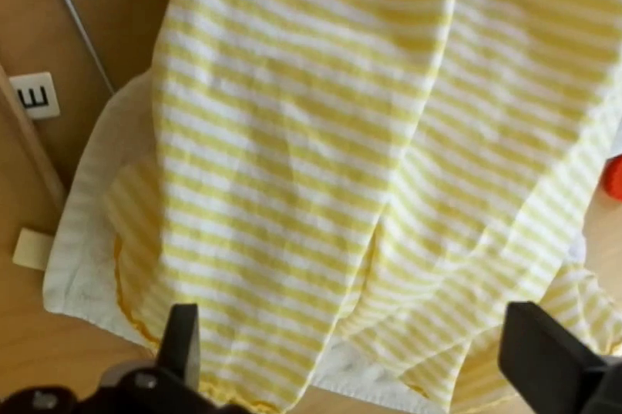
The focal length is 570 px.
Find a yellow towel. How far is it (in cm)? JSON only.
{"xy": [388, 105], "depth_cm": 19.0}
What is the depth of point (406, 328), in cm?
28.2
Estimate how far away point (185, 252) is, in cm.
20.1
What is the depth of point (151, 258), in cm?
21.3
